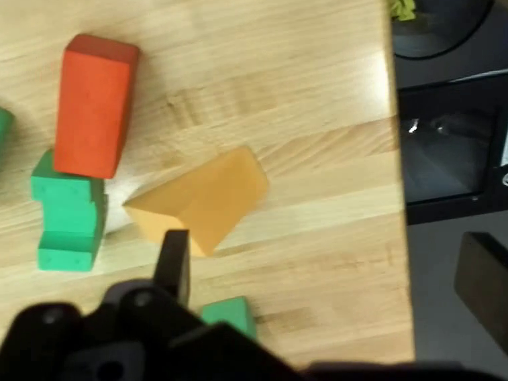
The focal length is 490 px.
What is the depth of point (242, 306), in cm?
39.6
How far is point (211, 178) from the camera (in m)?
0.323
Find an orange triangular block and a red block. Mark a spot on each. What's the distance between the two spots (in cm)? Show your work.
Orange triangular block: pixel (200, 202), depth ≈ 31.3 cm
Red block: pixel (98, 61), depth ≈ 26.7 cm
Difference in the image plane ≈ 9.3 cm
Depth difference = 31.3 - 26.7 = 4.6 cm
Straight-line distance = √(difference in the image plane² + depth difference²) = √(9.3² + 4.6²) = 10.4 cm
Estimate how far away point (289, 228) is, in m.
0.375
